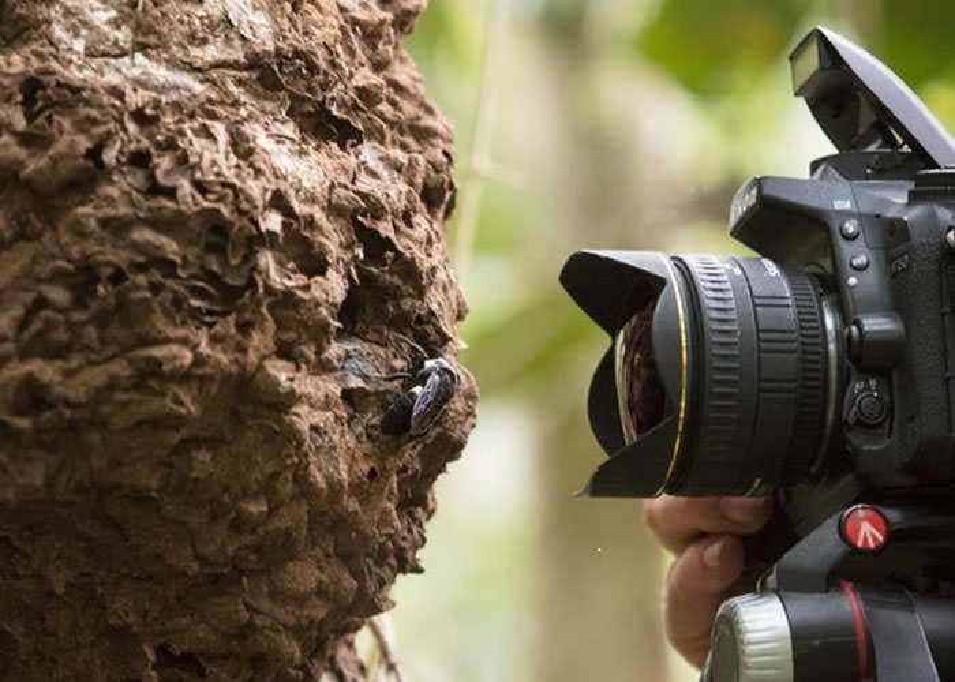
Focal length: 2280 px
Give me the range from the camera to the camera lens at <708, 371>. Use cm.
Answer:
about 67.1cm
How far is the lens hood from where the picture was taken? Use cm.
Answer:
about 72.5cm
Of point <902, 194> and point <113, 250>, which sits deeper in the scene?
Answer:
point <902, 194>
At what distance from the camera does the gold ring on lens at <682, 371> appear? Use cm.
Answer:
about 67.1cm
What distance is point <362, 386> from the camera at? Use cm.
Answer:
about 63.8cm
Using depth, how far is the gold ring on lens at <682, 371> from the camera lens at <708, 371>? Use cm.
Answer:
about 0.8cm
Give me the depth of point <60, 27>. Use cm.
Answer:
about 61.7cm
